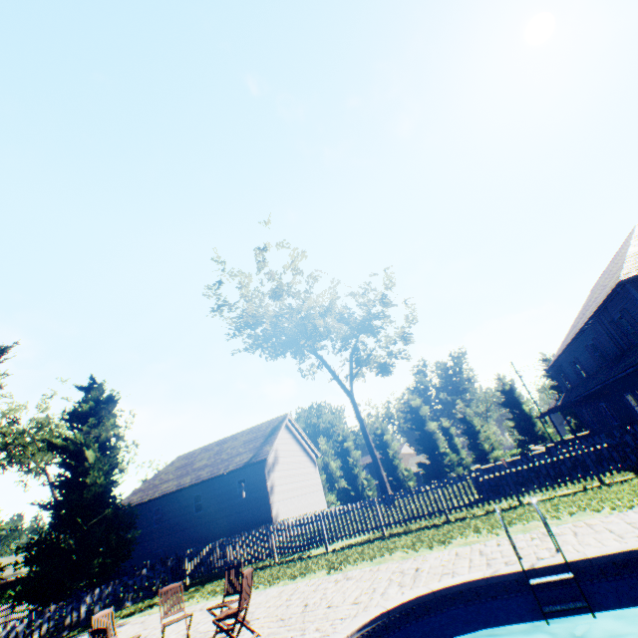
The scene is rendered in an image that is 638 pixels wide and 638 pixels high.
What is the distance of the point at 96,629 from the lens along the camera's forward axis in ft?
16.6

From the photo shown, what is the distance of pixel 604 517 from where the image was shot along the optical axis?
7.04 meters

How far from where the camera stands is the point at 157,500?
1219 inches

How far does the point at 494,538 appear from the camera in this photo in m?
8.17

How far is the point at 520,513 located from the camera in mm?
9633

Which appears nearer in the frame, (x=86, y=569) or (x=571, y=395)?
(x=86, y=569)

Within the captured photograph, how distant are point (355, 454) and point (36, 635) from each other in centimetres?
3616

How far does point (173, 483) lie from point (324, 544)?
74.5 ft

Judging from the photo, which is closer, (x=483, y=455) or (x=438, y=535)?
(x=438, y=535)

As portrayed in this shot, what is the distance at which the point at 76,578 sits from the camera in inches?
591

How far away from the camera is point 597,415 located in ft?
83.1

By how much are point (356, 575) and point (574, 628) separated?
15.8 feet

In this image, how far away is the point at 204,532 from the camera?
90.6ft

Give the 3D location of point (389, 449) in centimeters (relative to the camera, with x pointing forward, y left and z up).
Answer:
(4156, -916, -1695)

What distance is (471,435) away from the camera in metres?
38.3

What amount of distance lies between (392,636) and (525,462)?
29.9ft

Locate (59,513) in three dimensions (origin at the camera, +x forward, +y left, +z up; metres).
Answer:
(16.11, 13.11, -9.84)

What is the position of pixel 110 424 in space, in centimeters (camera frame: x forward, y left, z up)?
(1900, 1244, -626)

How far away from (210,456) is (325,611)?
99.7 ft

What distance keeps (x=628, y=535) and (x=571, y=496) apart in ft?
17.2

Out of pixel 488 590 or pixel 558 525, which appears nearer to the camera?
pixel 488 590

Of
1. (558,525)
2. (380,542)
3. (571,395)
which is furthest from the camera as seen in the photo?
(571,395)

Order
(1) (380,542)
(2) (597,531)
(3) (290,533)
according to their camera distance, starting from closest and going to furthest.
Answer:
(2) (597,531)
(1) (380,542)
(3) (290,533)
